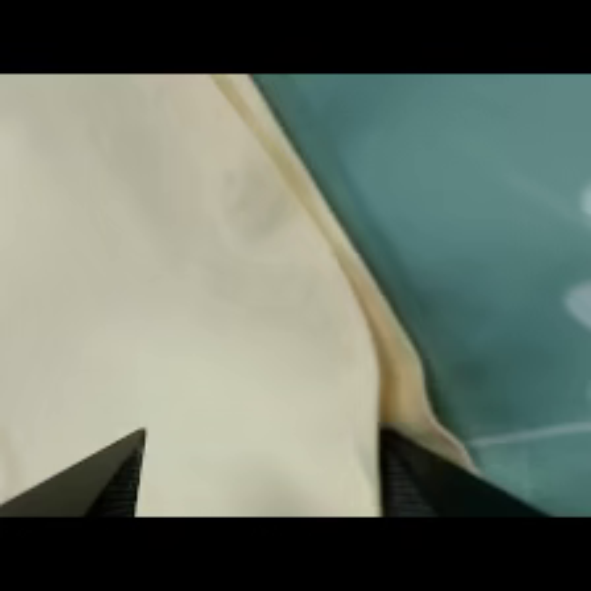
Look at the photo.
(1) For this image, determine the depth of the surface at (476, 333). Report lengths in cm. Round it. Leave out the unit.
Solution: 16
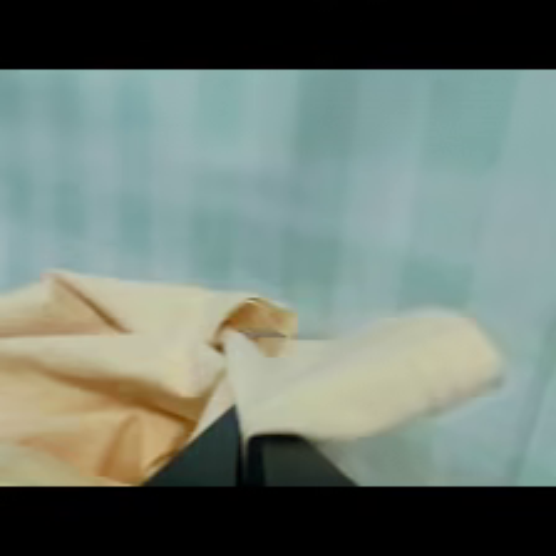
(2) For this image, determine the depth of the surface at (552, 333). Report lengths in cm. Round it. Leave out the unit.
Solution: 28
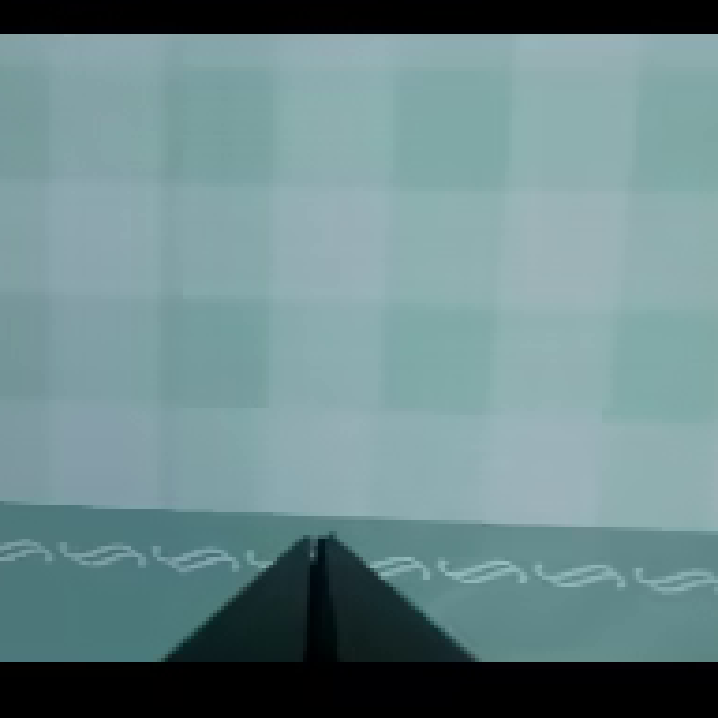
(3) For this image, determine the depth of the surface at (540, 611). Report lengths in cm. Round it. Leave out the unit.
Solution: 34
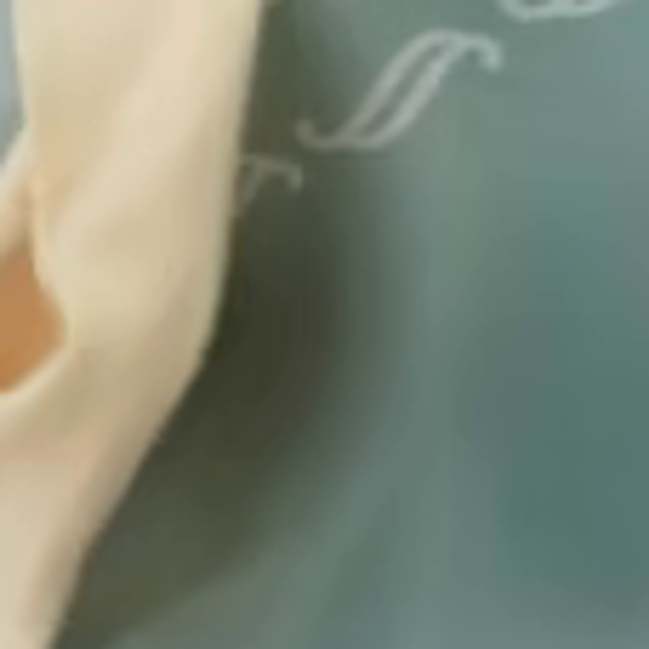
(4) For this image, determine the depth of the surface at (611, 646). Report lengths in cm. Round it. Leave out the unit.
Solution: 20
